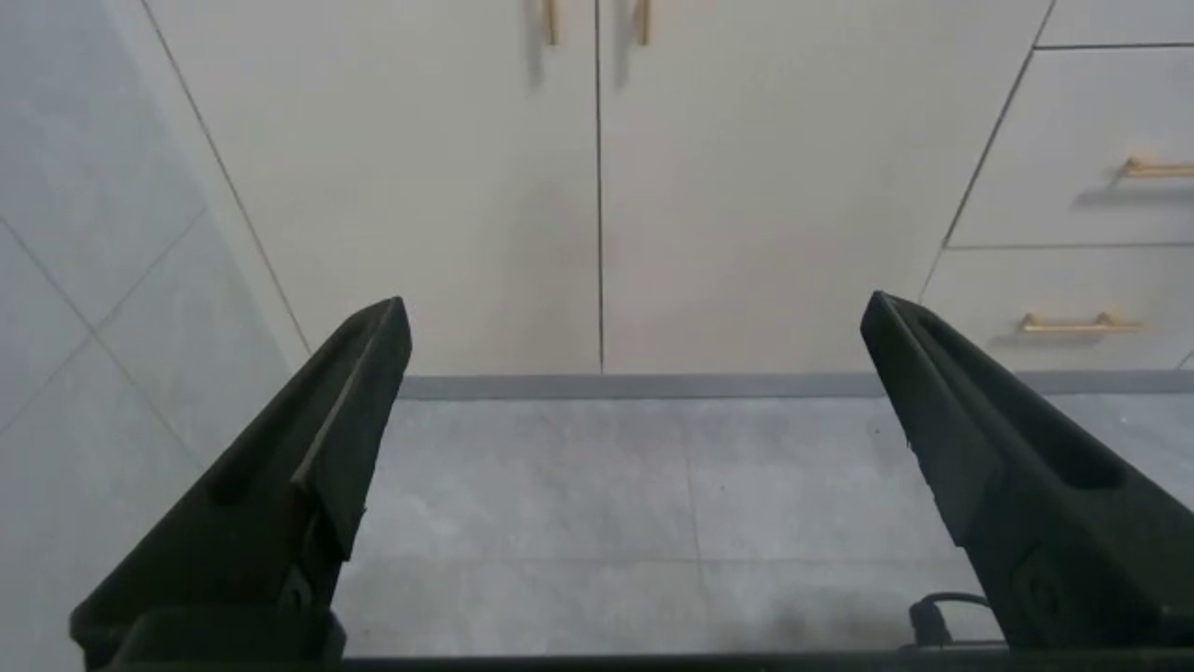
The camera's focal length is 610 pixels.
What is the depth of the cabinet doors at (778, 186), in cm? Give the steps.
Physical size ~ 39.7 cm
Opposite edges: (603, 186), (963, 186)
Size in pixels = 963 - 603 = 360 px
Depth = focal length * physical size / size in pixels = 610 * 39.7 / 360 = 67.3 cm
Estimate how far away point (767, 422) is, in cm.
94.0
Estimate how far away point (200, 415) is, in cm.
68.5
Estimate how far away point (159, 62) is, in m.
0.586
